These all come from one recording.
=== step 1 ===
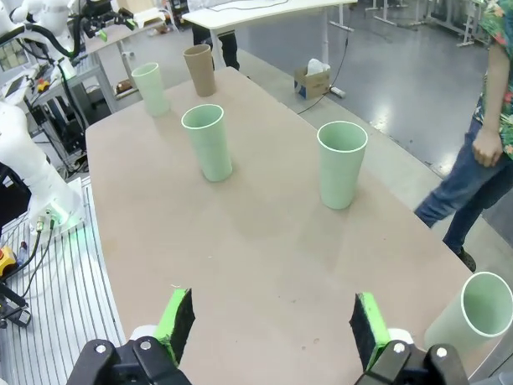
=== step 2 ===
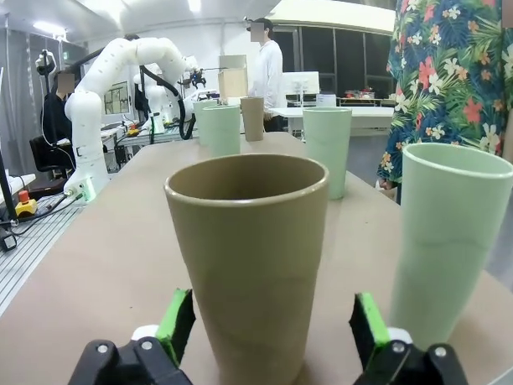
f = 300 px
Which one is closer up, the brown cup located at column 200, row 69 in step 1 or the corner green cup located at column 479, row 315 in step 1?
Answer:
corner green cup
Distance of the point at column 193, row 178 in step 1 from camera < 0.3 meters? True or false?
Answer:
false
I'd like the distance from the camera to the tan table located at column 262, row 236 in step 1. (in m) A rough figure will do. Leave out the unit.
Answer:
0.6
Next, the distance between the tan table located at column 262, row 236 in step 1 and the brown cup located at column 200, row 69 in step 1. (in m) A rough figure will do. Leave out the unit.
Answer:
0.6
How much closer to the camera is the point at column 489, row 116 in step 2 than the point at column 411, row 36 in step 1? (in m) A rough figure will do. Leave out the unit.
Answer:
2.9
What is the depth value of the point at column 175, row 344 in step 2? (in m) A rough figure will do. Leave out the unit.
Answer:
0.1
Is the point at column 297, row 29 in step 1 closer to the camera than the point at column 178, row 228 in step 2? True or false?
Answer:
false
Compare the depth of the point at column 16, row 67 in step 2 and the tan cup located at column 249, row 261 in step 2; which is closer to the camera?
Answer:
tan cup located at column 249, row 261 in step 2
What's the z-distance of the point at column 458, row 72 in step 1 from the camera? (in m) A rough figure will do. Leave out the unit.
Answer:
2.7
